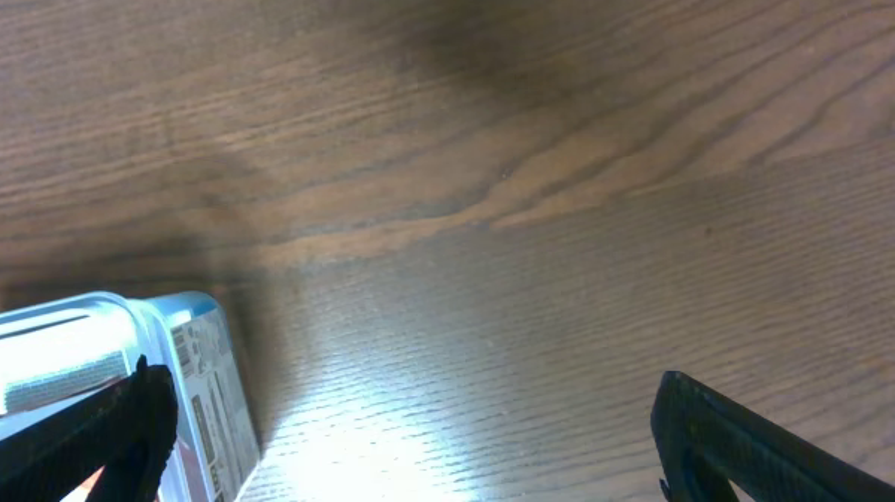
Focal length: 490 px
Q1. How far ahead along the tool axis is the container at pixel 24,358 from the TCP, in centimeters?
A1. 10.1cm

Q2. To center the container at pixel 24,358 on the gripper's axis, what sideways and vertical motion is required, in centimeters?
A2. 17.7cm left / 7.2cm down

